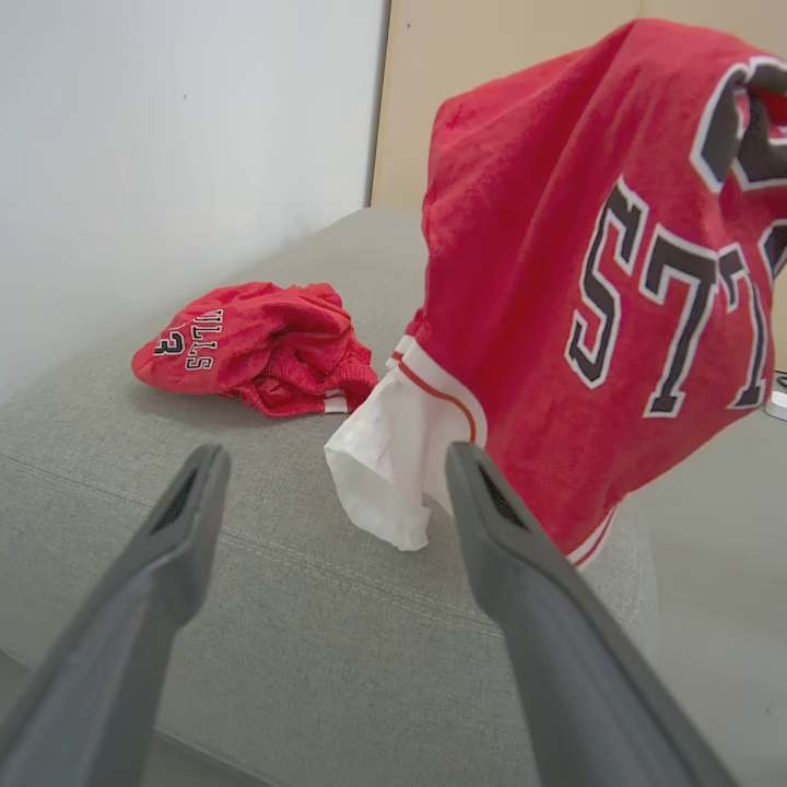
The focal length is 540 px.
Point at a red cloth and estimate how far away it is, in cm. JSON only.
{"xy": [258, 345], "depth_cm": 39.2}
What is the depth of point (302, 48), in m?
1.018
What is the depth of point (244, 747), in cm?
40.5
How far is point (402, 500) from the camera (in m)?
0.274
